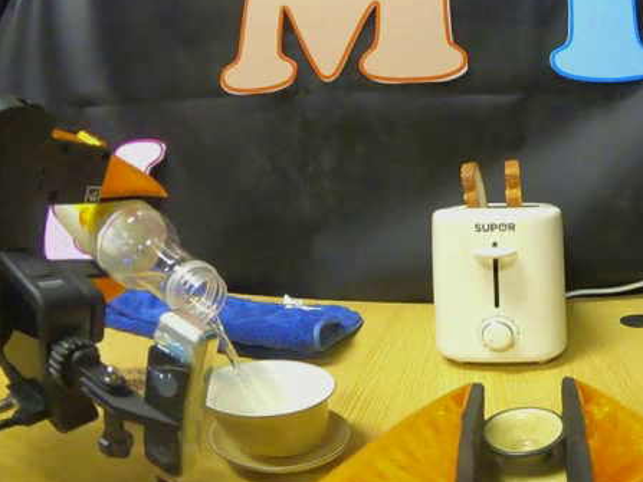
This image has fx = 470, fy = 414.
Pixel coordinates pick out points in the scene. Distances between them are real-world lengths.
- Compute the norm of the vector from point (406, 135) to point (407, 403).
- 47.3 cm
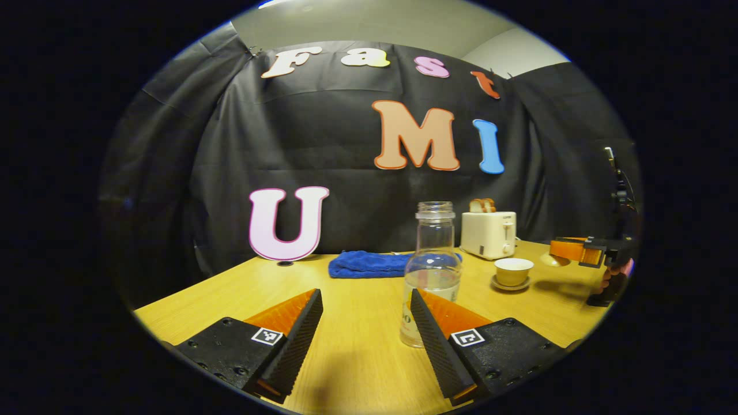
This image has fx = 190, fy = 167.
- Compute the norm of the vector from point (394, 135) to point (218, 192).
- 81.1 cm
